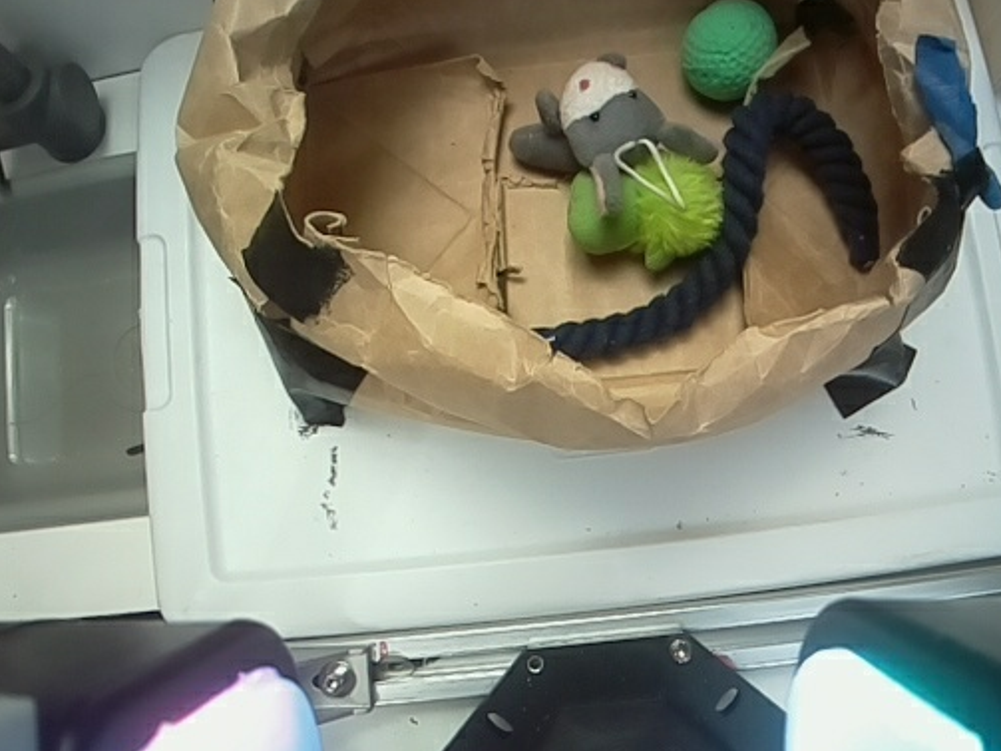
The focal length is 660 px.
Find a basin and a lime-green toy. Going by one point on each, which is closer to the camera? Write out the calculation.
Basin: at (32, 391), depth ≈ 32.1 cm
Lime-green toy: at (731, 36), depth ≈ 26.5 cm
Depths: 26.5 < 32.1
Closer to the camera: lime-green toy
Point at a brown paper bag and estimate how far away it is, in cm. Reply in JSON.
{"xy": [351, 110], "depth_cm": 29.7}
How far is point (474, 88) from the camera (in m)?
0.294
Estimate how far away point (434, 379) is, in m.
0.181
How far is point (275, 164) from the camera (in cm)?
19.4
